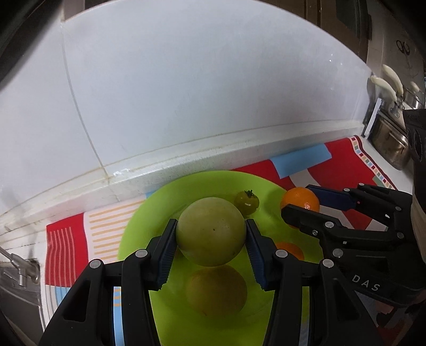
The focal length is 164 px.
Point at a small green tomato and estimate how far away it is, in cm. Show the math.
Location: (246, 202)
Endpoints: (238, 192), (254, 212)
Span in pixels = sqrt((254 - 238)^2 + (212 - 192)^2) = 26 px
Actual span ≈ 2.9 cm
Distance from the camera = focal length * actual span / span in pixels = 164 * 2.9 / 26 = 18.3 cm
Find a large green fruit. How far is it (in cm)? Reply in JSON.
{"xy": [210, 234], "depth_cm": 8.7}
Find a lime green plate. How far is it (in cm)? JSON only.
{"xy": [159, 202], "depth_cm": 18.6}
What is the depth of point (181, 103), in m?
0.162
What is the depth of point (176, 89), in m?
0.149
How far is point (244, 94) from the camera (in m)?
0.180
